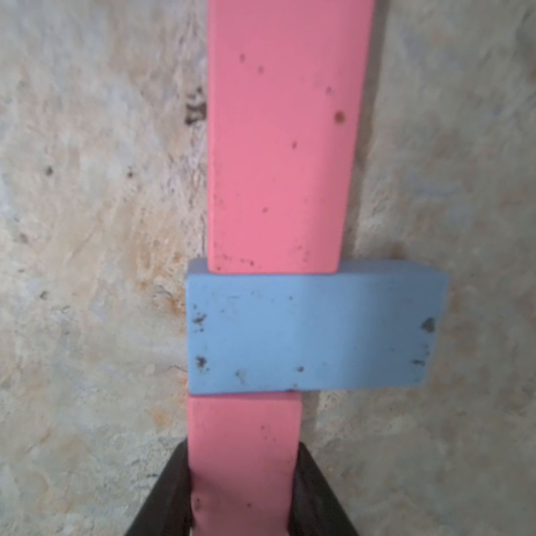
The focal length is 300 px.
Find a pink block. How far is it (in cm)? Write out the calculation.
Position in the image: (242, 441)
Edge pixels: (189, 466), (296, 463)
Apparent size = √((296 - 189)² + (466 - 463)²) = 107 px
Real size ≈ 2.8 cm
Distance = focal length × real size / apparent size = 300 × 2.8 / 107 = 7.9 cm
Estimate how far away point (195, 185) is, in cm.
7.4
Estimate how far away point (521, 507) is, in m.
0.119
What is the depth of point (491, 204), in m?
0.081
